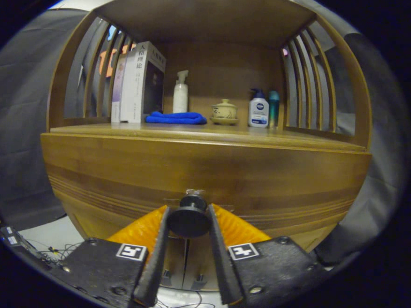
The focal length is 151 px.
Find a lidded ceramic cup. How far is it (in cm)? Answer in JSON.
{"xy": [224, 111], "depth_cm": 39.3}
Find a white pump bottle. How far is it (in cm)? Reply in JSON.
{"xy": [181, 92], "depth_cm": 42.6}
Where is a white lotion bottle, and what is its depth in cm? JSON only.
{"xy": [258, 108], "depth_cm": 41.4}
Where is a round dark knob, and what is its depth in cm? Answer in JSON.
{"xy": [189, 219], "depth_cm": 10.6}
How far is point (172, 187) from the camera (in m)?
0.147
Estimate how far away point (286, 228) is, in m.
0.141
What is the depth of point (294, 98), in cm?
35.6
